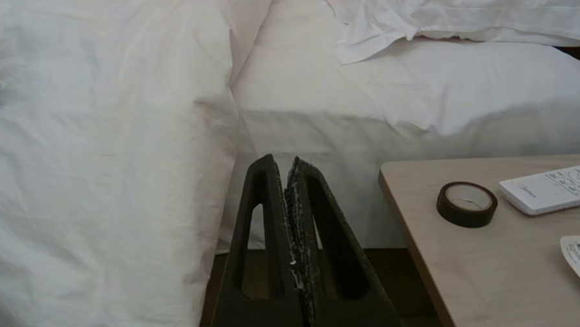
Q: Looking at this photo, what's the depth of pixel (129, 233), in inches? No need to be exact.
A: 16
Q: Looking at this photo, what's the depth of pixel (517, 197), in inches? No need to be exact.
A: 18
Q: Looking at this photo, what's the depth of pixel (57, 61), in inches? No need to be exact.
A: 18
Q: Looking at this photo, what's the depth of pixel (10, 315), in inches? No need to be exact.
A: 16
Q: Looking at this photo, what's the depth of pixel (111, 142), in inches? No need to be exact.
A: 16
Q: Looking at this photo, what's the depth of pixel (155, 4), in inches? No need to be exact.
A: 20
